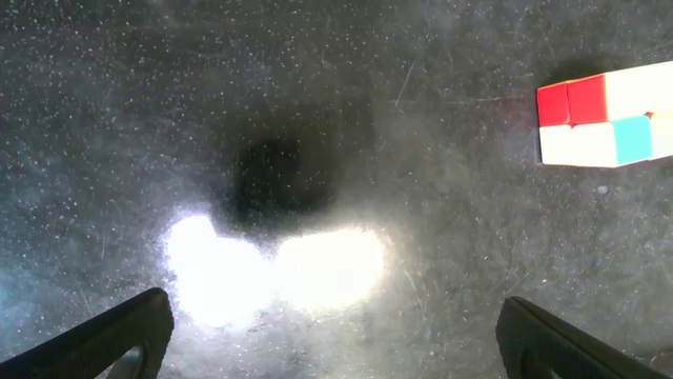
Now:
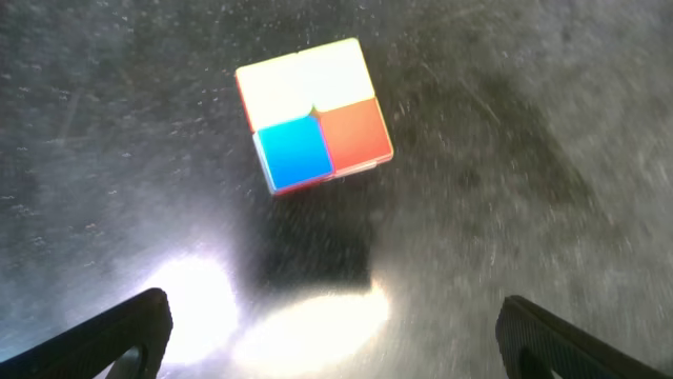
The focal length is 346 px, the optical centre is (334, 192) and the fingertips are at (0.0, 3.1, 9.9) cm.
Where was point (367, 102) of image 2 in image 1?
out of view
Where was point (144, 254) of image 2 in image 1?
[444, 200]
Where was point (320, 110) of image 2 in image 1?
[654, 111]
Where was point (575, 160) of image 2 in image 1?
out of view
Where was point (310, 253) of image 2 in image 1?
[555, 212]
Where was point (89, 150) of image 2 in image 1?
[416, 112]
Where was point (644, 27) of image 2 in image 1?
out of view
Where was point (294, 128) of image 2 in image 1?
[636, 122]
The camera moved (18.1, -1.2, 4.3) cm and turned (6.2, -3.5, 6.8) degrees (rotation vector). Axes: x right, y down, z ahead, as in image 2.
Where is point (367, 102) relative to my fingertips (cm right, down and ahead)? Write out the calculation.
In image 1: out of view, so can't triangulate
Depth by eye ≈ 13.7 cm
Right of the camera = (x - centre x) × depth / focal length = (367 - 334) × 13.7 / 346 = 1.3 cm
Down from the camera = (y - centre y) × depth / focal length = (102 - 192) × 13.7 / 346 = -3.6 cm
From the fingertips = (right, down, depth) - fingertips = (1.3, -3.6, 13.7) - (0.0, 3.1, 9.9) = (1.3, -6.7, 3.8) cm
Between the fingers? no
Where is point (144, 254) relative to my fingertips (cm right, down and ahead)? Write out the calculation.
In image 1: (444, 200)
Lens distortion: small
Corrected for the turn = (444, 200) rotated by (-6.2, 3.5, -6.8) degrees = (471, 223)
Shift in x = 471 - 144 = 327 px
Pixels from centre = 471 - 334 = 137 px
Depth = (focal length × move right - pixels from centre × move ahead) / shift = (346 × 18.1 - 137 × 4.3) / 327 = (6262.6 - 589.1) / 327 = 5673.5 / 327 = 17.4 cm
Right of the camera = (x - centre x) × depth / focal length = (144 - 334) × 17.4 / 346 = -9.6 cm
Down from the camera = (y - centre y) × depth / focal length = (254 - 192) × 17.4 / 346 = 3.1 cm
From the fingertips = (right, down, depth) - fingertips = (-9.6, 3.1, 17.4) - (0.0, 3.1, 9.9) = (-9.6, 0.0, 7.5) cm
Between the fingers? no
